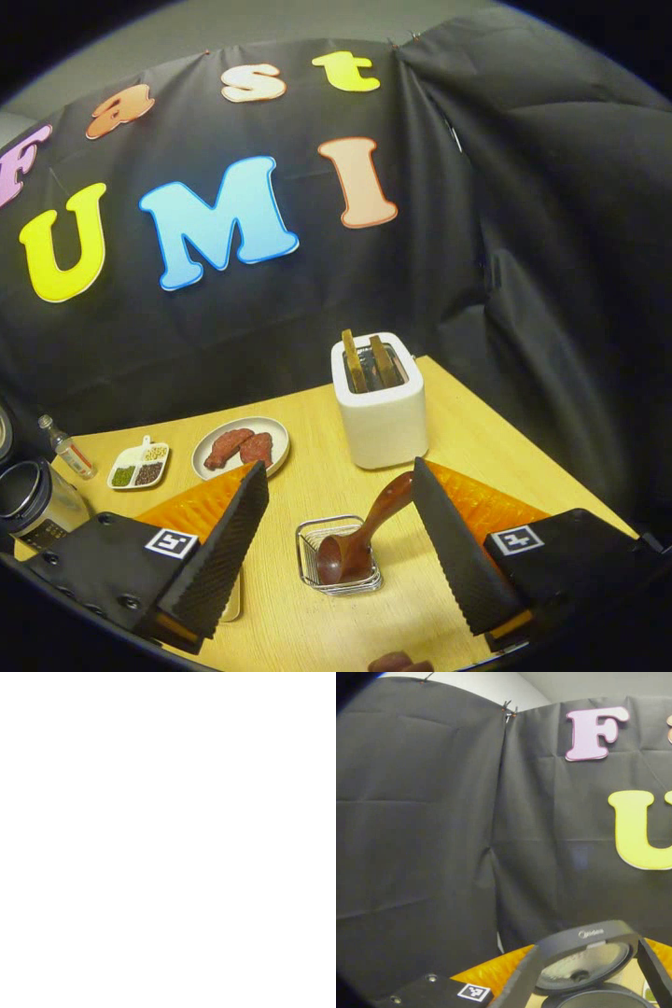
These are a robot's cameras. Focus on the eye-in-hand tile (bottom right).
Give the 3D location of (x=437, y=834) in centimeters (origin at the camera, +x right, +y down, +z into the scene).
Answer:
(-28.5, -2.6, 82.1)

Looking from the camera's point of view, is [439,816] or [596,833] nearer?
[596,833]

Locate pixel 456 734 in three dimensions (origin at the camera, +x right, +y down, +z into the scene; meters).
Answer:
(-0.306, -0.583, 0.886)

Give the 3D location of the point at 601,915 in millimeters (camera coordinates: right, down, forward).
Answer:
(378, 356, 699)

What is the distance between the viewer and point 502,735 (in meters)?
1.084

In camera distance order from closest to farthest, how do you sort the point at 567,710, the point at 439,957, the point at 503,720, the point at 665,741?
1. the point at 665,741
2. the point at 439,957
3. the point at 567,710
4. the point at 503,720

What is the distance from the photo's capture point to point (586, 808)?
748 millimetres

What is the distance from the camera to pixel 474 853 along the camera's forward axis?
0.919 meters

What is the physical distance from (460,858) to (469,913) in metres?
0.270

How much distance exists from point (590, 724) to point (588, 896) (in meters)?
0.899

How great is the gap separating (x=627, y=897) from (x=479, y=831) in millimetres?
724

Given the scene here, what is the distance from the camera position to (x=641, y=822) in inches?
23.57

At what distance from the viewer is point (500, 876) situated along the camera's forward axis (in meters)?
0.981

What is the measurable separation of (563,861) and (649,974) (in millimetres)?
753

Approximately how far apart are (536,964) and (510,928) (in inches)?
35.99

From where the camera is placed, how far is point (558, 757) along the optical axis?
2.770 feet

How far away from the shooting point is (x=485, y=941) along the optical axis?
2.798 ft

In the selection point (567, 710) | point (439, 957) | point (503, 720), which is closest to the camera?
point (439, 957)

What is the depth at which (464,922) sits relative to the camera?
2.691 feet

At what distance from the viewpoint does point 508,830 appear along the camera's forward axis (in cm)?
97.3

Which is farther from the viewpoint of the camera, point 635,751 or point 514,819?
point 514,819

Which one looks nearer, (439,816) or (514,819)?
(439,816)

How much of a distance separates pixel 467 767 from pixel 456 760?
7.6 cm
